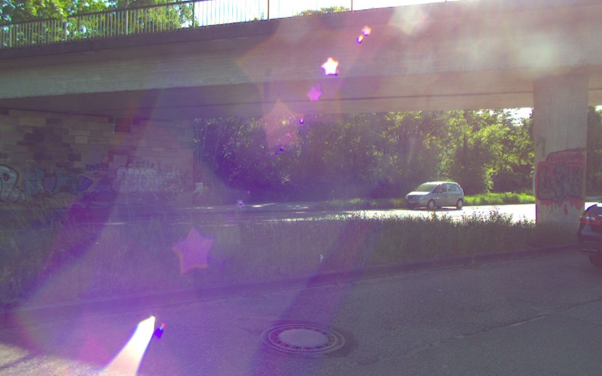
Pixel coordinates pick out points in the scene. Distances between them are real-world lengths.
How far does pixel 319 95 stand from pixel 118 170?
11136 millimetres

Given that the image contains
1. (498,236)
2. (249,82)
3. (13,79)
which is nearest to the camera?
(498,236)

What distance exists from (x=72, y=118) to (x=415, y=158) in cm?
2722

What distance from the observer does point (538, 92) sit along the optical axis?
14.2m

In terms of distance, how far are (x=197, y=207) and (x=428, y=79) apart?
1215 cm

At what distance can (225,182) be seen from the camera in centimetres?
3307

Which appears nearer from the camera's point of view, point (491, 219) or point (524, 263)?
point (524, 263)

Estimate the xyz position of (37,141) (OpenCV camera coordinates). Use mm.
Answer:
(-12241, -2075, 19872)

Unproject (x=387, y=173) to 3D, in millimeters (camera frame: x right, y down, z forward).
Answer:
(7035, -1195, 38099)

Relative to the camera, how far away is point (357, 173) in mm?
35892

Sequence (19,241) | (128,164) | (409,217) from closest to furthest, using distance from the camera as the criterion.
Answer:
(19,241), (409,217), (128,164)

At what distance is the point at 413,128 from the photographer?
46196mm

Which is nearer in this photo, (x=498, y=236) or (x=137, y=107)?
(x=498, y=236)

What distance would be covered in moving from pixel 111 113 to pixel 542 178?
18.6m

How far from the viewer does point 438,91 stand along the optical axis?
17.4 meters

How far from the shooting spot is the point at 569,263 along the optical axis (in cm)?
778

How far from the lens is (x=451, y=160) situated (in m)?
47.4

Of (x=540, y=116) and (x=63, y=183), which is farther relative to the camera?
(x=63, y=183)

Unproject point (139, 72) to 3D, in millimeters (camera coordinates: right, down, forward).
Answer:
(-5789, -3970, 15599)

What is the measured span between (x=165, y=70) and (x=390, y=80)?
7.68m

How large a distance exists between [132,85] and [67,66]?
2819 millimetres

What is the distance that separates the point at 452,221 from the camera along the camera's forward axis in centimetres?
1088

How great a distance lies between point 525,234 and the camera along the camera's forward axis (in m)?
9.67
